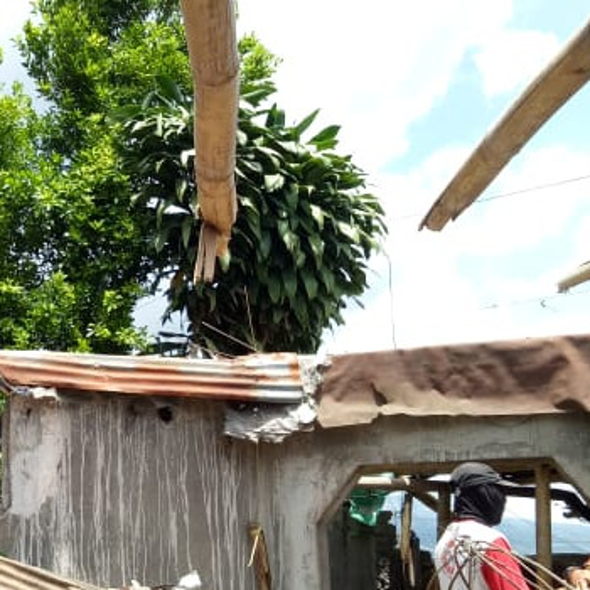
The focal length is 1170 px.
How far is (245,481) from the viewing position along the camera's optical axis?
973 centimetres

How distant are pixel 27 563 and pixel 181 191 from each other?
26.8ft

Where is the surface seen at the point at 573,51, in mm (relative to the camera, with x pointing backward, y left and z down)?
(-2560, -598, -521)

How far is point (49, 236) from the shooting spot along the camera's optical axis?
1899cm

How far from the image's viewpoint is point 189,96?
18.4 m

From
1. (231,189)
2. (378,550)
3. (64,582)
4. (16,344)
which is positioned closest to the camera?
(231,189)

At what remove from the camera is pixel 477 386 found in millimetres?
8956

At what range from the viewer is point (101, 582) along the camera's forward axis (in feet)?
30.4

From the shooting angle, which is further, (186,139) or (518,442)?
(186,139)

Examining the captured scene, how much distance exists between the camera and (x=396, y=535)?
14885 mm

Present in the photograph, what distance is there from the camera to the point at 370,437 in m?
9.39

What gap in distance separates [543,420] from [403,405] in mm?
1075

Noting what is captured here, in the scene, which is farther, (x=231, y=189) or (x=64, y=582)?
(x=64, y=582)

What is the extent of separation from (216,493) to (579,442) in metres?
2.98

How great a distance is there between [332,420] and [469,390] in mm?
1138

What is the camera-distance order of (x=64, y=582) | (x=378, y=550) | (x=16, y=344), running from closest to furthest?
(x=64, y=582) < (x=378, y=550) < (x=16, y=344)

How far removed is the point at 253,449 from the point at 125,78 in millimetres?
12134

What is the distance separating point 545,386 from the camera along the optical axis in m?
8.73

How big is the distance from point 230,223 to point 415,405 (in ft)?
19.9

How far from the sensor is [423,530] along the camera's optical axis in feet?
50.4

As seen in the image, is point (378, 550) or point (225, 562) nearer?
point (225, 562)

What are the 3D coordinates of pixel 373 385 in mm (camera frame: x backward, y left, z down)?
(-9301, -623, 724)

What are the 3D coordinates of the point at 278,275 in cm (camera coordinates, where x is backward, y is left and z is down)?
(-1558, 22, -25)
